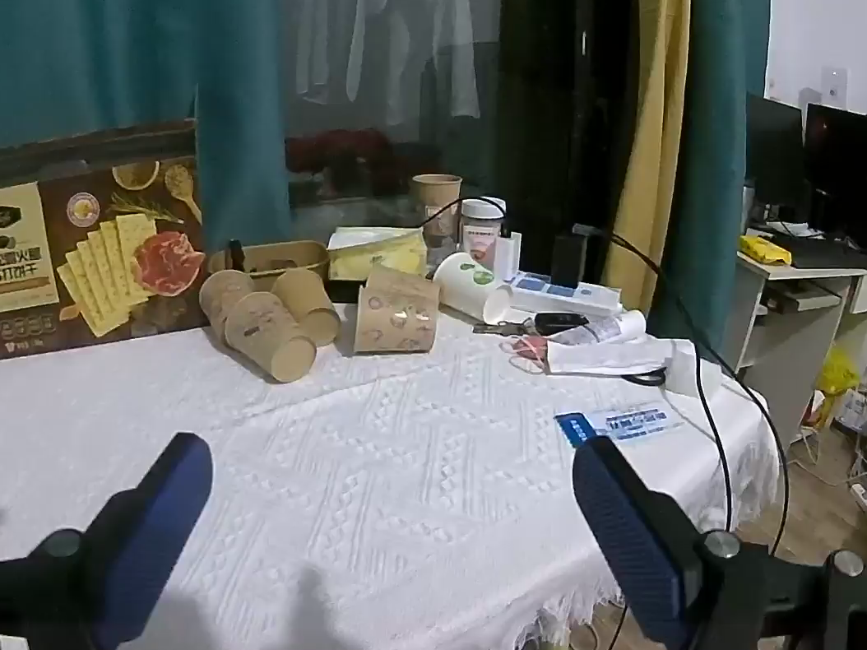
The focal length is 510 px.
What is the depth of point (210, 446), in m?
0.40
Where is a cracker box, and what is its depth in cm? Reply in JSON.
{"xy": [77, 235], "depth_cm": 50.3}
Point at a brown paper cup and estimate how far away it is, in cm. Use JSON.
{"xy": [224, 287], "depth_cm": 56.8}
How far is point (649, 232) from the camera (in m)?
0.97
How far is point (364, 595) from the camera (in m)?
0.27
